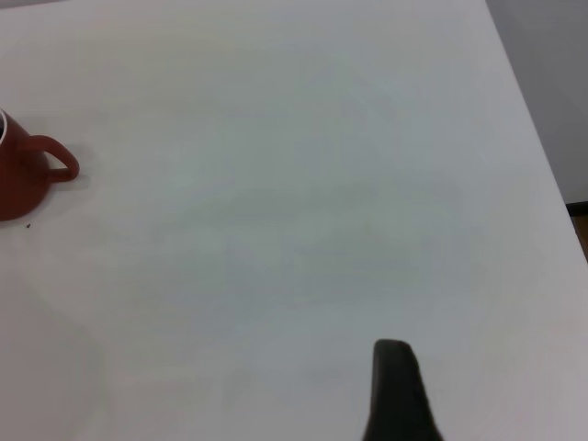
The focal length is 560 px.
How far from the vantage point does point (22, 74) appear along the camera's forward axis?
2.181 feet

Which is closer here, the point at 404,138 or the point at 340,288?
the point at 340,288

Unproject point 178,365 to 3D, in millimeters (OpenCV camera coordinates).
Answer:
(-96, 121, 486)

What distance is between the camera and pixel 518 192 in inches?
22.04

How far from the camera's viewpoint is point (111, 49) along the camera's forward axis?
0.680 m

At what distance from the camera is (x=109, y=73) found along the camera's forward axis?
0.661 m

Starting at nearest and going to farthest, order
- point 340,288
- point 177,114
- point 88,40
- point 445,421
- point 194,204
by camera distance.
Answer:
point 445,421
point 340,288
point 194,204
point 177,114
point 88,40

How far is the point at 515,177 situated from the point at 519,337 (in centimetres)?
16.9

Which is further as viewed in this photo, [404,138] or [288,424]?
[404,138]

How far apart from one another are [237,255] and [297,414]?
0.157 metres

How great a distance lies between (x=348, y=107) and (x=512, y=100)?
179mm

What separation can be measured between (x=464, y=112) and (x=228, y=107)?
26.0 centimetres

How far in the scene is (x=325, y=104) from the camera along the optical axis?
24.63 inches

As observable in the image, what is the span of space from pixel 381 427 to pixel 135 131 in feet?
1.881

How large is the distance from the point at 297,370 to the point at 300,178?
199mm

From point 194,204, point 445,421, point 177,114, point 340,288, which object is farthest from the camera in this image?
point 177,114

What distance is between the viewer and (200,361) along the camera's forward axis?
1.600 ft

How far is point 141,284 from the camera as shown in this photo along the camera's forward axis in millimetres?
526

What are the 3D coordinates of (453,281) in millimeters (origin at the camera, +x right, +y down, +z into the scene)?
(151, 52, 515)

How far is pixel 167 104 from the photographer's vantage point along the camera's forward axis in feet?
2.082

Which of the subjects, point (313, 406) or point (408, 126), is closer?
point (313, 406)

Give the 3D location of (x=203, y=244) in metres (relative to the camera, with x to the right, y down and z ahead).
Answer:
(-0.083, 0.019, 0.544)

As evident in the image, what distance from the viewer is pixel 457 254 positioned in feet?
1.734
